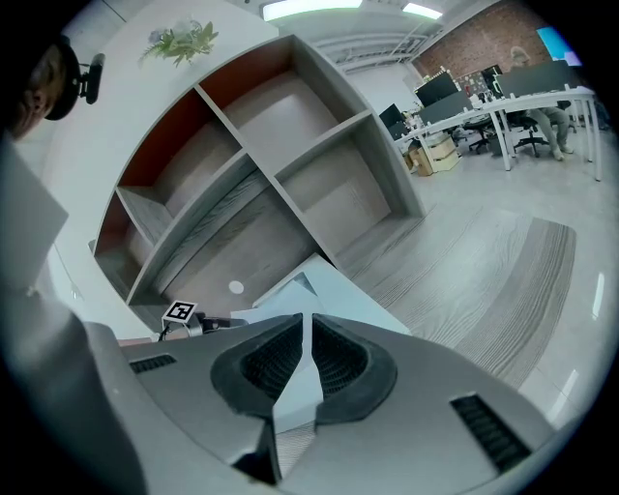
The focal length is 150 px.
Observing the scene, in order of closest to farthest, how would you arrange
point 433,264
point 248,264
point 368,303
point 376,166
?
point 368,303
point 433,264
point 376,166
point 248,264

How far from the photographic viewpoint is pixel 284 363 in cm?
7.5

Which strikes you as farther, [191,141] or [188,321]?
[191,141]

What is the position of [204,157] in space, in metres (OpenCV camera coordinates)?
(-0.291, -0.240, 0.313)

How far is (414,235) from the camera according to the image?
0.291m

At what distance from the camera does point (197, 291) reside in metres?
0.416

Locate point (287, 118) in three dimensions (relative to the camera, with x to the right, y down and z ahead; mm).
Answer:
(-62, -339, 319)

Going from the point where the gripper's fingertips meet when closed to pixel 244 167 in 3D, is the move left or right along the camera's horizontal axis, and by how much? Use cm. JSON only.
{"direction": "left", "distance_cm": 13.5}

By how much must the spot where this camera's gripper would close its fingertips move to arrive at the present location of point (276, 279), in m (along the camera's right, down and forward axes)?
(-0.102, 0.059, 0.338)

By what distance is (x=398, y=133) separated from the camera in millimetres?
2150

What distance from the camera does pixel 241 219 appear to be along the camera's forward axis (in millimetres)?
376

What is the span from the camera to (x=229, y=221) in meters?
0.372

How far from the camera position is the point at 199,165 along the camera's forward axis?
0.317 m

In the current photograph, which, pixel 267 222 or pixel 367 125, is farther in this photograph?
pixel 267 222

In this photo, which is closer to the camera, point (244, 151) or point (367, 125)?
point (244, 151)

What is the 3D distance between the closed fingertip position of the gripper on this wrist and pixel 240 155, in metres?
0.270

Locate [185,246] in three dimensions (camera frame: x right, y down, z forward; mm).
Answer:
(-372, 6, 355)

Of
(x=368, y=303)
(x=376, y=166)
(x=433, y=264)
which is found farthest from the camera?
(x=376, y=166)

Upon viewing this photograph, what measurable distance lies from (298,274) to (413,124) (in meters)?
2.970

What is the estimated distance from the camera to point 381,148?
288mm

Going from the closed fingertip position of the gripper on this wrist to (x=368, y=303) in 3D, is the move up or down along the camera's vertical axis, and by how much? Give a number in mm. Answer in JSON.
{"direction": "down", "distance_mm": 25}

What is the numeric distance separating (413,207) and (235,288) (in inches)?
22.63

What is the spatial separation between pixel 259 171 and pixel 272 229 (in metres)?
0.157

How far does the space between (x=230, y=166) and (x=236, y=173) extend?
0.153 ft

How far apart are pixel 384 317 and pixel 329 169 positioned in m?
0.372

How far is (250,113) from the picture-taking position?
29.9 centimetres

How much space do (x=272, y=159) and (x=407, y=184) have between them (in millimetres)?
345
